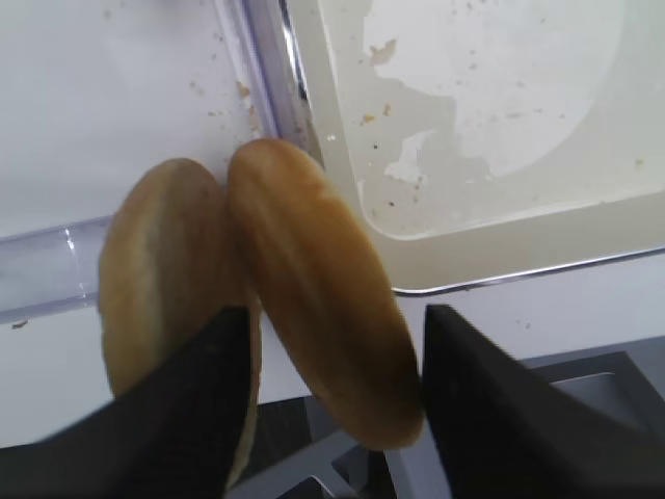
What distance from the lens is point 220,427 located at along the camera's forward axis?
95mm

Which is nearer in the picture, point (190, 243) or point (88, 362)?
point (190, 243)

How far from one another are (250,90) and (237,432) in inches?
4.43

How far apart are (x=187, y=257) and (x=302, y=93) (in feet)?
0.23

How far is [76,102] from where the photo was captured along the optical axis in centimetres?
17.5

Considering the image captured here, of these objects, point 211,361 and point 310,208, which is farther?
point 310,208

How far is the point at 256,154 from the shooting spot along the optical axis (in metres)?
0.13

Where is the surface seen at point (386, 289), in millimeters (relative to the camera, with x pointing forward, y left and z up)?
(112, -11, -14)

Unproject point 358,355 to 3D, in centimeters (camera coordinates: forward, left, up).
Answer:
(11.3, -0.5, -2.9)

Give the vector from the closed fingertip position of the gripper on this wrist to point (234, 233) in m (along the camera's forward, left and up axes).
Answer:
(0.040, 0.033, 0.025)

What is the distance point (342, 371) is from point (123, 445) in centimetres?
6.0

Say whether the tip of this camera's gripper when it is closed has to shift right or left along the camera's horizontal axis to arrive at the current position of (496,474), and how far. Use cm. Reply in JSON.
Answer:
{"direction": "right", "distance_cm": 2.2}

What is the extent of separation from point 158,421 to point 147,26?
137 millimetres

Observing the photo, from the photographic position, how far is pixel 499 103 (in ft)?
0.58

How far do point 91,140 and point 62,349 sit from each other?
9.5 centimetres

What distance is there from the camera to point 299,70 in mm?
168

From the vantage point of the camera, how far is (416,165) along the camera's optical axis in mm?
185

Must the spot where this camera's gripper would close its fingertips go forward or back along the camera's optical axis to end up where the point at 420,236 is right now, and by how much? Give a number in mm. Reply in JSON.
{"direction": "forward", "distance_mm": 75}

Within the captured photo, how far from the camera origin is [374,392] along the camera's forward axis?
0.12 m

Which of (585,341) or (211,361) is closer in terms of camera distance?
(211,361)

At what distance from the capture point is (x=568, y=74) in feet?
0.57

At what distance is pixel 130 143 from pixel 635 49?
175mm

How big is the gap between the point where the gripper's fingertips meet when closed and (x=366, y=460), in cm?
33.3

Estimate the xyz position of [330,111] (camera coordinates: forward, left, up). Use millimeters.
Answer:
(175, 1, 39)

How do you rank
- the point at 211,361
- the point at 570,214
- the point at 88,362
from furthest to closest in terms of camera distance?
1. the point at 88,362
2. the point at 570,214
3. the point at 211,361

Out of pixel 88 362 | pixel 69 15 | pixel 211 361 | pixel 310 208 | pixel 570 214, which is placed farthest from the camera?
pixel 88 362

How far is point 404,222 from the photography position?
19.4cm
